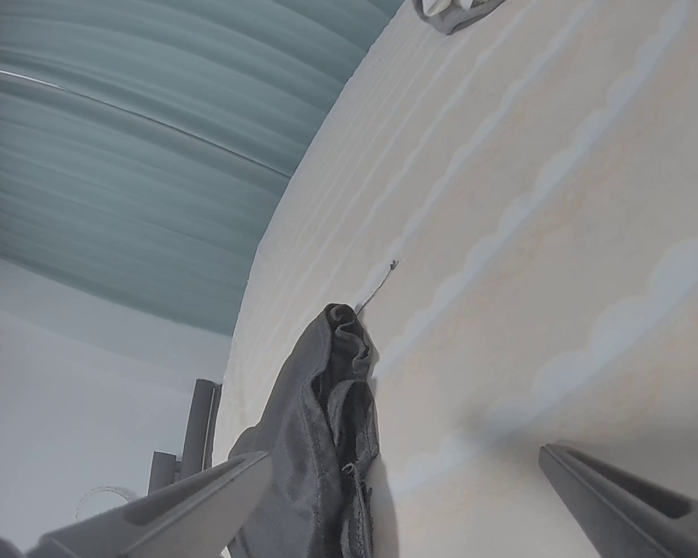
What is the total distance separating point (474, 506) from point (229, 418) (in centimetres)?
76.5

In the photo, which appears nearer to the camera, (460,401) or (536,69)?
(460,401)

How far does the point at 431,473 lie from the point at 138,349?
2.679m

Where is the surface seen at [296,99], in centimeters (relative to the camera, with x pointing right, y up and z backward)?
(-29.0, 90.6, -139.6)

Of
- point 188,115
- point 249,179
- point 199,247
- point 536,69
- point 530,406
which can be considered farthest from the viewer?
point 199,247

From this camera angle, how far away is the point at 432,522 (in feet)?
0.345

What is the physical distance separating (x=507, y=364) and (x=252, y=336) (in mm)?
696

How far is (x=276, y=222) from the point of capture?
117.0cm

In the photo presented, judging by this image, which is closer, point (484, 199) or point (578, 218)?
point (578, 218)

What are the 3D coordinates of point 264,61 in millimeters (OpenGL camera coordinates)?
(-440, 1049, -1257)

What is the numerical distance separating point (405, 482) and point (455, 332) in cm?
8.4

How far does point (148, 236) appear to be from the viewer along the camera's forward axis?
1852 mm

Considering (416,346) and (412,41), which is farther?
(412,41)

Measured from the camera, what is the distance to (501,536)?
75 mm

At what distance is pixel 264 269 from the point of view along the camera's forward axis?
0.926m

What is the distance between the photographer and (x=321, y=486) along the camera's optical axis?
0.142 m

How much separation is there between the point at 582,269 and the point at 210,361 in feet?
8.852

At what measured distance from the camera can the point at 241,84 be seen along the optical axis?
1.320 m

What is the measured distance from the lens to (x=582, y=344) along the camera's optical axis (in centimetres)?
8.0

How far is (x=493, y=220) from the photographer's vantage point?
0.143m

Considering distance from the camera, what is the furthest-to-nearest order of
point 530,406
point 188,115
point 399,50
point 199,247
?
point 199,247
point 188,115
point 399,50
point 530,406

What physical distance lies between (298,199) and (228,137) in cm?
102.3

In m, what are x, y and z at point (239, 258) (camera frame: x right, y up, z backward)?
(-0.766, 0.148, -2.050)
